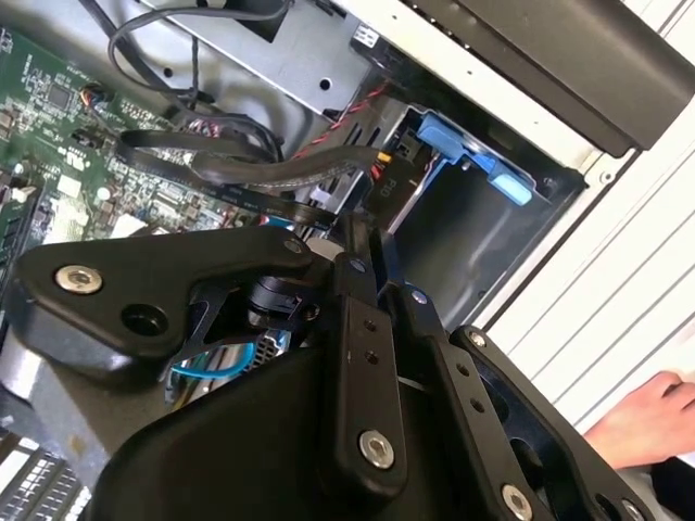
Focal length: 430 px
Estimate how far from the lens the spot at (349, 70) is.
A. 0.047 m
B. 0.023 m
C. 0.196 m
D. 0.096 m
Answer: C. 0.196 m
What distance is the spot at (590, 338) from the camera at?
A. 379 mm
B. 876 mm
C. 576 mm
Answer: A. 379 mm
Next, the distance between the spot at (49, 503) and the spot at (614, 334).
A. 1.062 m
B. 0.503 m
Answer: B. 0.503 m
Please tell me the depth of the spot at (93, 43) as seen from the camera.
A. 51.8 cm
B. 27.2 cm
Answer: B. 27.2 cm
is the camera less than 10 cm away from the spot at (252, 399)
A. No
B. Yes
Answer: B. Yes
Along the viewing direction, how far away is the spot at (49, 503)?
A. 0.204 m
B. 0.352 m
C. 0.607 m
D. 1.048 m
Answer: B. 0.352 m
